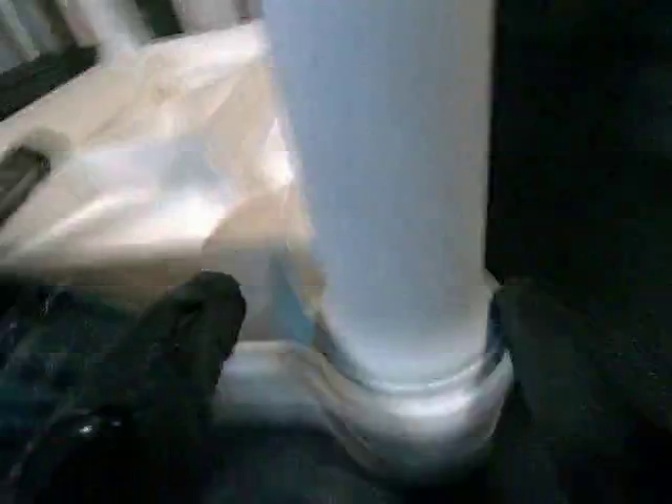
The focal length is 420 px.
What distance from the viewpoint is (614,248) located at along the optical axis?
184 mm

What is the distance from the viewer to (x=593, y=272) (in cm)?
17.7

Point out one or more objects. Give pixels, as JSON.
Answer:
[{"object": "round corner socket", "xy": [420, 398]}]

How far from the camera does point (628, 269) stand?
0.174 metres
